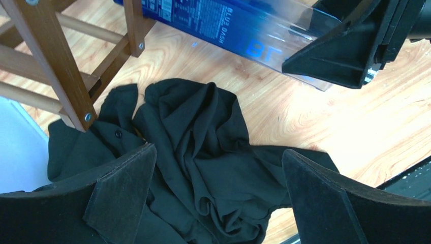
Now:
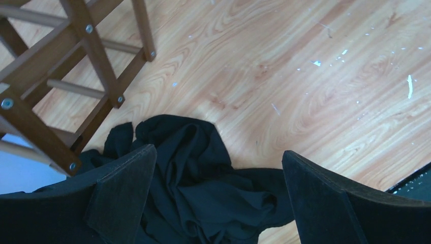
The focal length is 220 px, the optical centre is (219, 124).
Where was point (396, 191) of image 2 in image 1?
[405, 176]
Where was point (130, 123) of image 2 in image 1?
[136, 85]
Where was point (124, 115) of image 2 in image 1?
[130, 74]
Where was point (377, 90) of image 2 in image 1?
[405, 75]
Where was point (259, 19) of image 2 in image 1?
out of view
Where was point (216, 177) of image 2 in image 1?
[238, 151]
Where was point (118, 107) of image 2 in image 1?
[136, 56]
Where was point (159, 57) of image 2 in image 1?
hidden
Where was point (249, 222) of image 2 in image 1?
[271, 201]
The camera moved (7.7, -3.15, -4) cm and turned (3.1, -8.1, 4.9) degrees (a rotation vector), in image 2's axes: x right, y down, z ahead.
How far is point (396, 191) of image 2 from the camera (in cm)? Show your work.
Same point in image 1: (405, 176)
Lens distortion: small
Without the rotation = (405, 176) rotated by (-3.1, 8.1, -4.9) degrees = (475, 177)
Parallax in x = 475 − 396 = 79 px
Pixels from centre = 475 − 219 = 256 px
Depth = (focal length × move right − pixels from centre × move ahead) / parallax = (220 × 7.7 − 256 × (-4)) / 79 = (1694 − (-1024)) / 79 = 2718 / 79 = 34.4 cm
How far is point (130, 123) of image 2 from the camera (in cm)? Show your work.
Same point in image 1: (136, 85)
Lens distortion: small
Without the rotation = (136, 85) rotated by (-3.1, 8.1, -4.9) degrees = (168, 104)
Parallax in x = 168 − 130 = 38 px
Pixels from centre = 168 − 219 = -51 px
Depth = (focal length × move right − pixels from centre × move ahead) / parallax = (220 × 7.7 − (-51) × (-4)) / 38 = (1694 − 204) / 38 = 1490 / 38 = 39.2 cm
